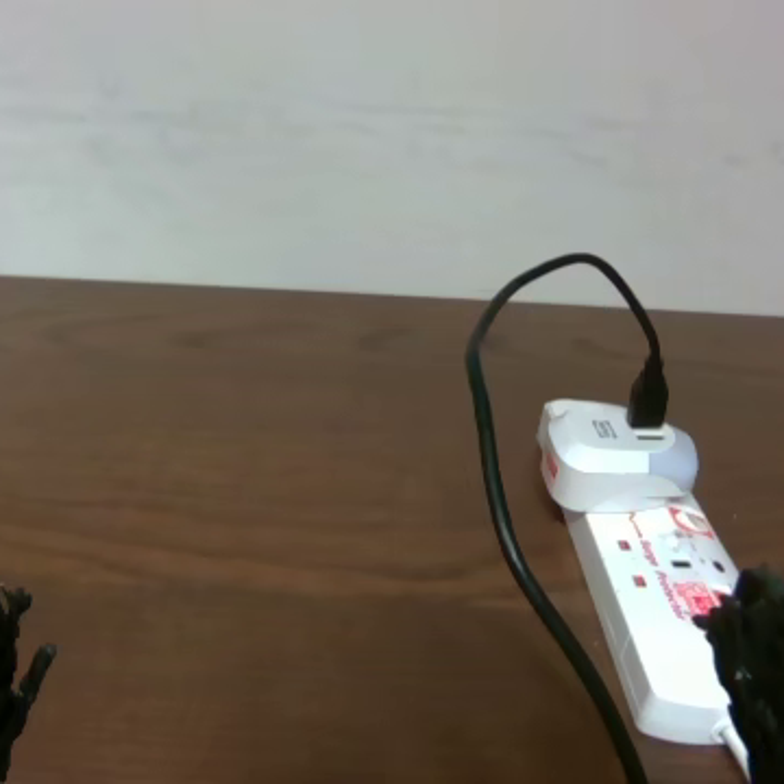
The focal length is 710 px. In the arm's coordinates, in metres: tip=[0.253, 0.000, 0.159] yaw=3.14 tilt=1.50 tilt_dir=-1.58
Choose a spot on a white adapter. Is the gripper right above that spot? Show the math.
White adapter: pixel (615, 445)
Spot straight below the gripper: below the picture
Offset right in the picture ≈ 0.127 m
Offset up in the picture ≈ 0.217 m
Picture right, in the arm's axes = (cos(yaw), sin(yaw)) = (cos(3.14), sin(3.14)) = (-1.000, 0.002)
Picture up, in the arm's axes = (-sin(yaw), cos(yaw)) = (-0.002, -1.000)
Move = offset right × picture right + offset up × picture up = 0.127 × (-1.000, 0.002) + 0.217 × (-0.002, -1.000) = (-0.127, -0.217) m
Target = tip + move = (0.253, 0.000) + (-0.127, -0.217) = (0.126, -0.217) m
Length of the move = √((-0.127)² + (-0.217)²) = 0.251 m
Lined up (within 0.02 m)? 0.251 ≥ 0.02, so no
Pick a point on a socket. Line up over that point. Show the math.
Socket: pixel (654, 599)
Spot straight below the gripper: below the picture
Offset right in the picture ≈ 0.129 m
Offset up in the picture ≈ 0.151 m
Picture right, in the arm's axes = (cos(yaw), sin(yaw)) = (cos(3.14), sin(3.14)) = (-1.000, 0.002)
Picture up, in the arm's axes = (-sin(yaw), cos(yaw)) = (-0.002, -1.000)
Move = offset right × picture right + offset up × picture up = 0.129 × (-1.000, 0.002) + 0.151 × (-0.002, -1.000) = (-0.129, -0.151) m
Target = tip + move = (0.253, 0.000) + (-0.129, -0.151) = (0.124, -0.151) m
Length of the move = √((-0.129)² + (-0.151)²) = 0.199 m
Lined up before the move (within 0.02 m)? 0.199 ≥ 0.02, so no
